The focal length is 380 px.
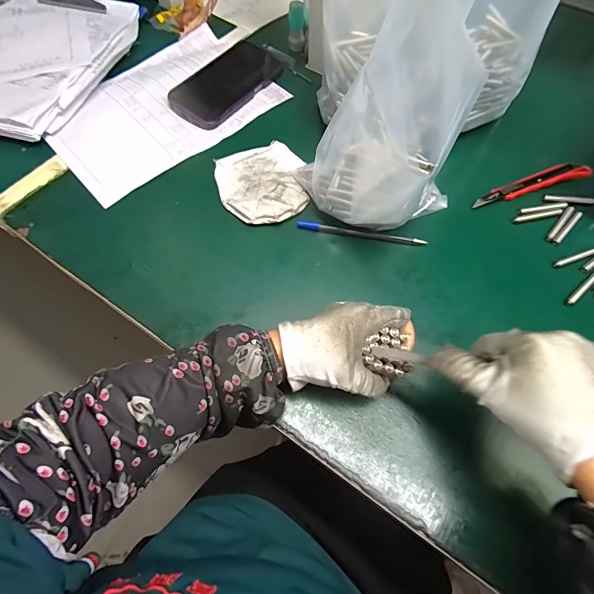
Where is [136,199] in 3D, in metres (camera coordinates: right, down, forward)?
(-0.188, -0.115, 0.450)

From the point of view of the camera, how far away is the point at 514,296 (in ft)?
1.261

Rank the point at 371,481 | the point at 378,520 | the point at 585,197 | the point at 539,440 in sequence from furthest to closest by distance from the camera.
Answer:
the point at 378,520 > the point at 585,197 > the point at 371,481 > the point at 539,440

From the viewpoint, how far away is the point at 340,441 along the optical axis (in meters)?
0.321

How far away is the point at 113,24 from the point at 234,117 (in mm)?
289

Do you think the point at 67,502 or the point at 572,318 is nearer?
the point at 67,502

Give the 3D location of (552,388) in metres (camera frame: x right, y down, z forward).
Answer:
(0.146, 0.052, 0.214)

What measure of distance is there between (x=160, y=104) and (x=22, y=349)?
169.0cm

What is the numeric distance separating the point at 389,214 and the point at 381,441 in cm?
21.1

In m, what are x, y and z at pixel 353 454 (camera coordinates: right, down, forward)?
(0.047, 0.131, 0.316)

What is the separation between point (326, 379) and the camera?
0.982 feet

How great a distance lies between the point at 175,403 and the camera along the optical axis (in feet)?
0.920

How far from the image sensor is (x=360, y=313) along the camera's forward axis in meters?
0.304

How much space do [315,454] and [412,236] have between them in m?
0.252

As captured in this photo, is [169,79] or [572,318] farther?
[169,79]

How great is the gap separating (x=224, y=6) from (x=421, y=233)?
54.7cm

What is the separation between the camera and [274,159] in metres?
0.474

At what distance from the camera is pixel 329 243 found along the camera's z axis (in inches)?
16.49

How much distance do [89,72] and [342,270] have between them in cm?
46.0

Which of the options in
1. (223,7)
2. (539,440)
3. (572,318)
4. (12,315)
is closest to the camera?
(539,440)

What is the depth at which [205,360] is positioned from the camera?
29.2 centimetres

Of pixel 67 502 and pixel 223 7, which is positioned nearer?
pixel 67 502

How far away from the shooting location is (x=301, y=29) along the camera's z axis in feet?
1.832
